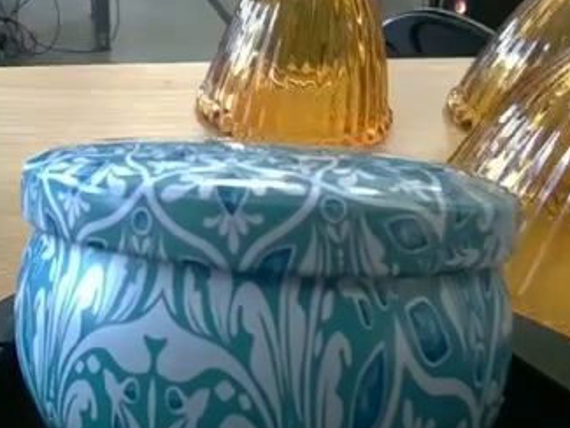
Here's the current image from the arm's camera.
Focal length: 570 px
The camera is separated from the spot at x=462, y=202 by 65 millimetres.
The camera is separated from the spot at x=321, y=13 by 177 millimetres.
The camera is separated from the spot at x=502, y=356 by 71 millimetres.
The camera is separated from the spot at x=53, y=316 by 61 millimetres.
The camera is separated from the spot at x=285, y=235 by 56 millimetres.
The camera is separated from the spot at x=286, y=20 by 178 millimetres.
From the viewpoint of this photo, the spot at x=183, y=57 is 2638 millimetres away.
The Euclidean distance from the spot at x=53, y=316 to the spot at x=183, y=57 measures 2724 millimetres.
